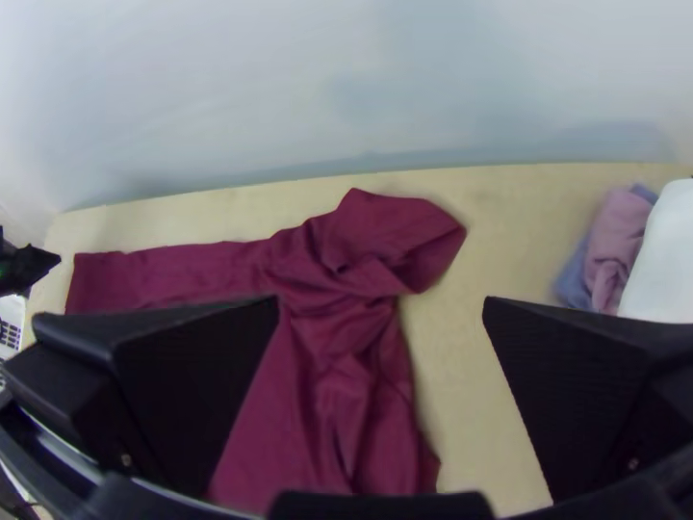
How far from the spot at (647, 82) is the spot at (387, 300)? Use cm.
38.9 cm
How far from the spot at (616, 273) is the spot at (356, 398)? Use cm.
22.4 cm
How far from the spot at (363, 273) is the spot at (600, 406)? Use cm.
24.2 cm
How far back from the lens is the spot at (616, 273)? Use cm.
18.6 cm
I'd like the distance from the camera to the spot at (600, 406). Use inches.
1.9 in
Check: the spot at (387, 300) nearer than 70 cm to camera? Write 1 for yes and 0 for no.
1
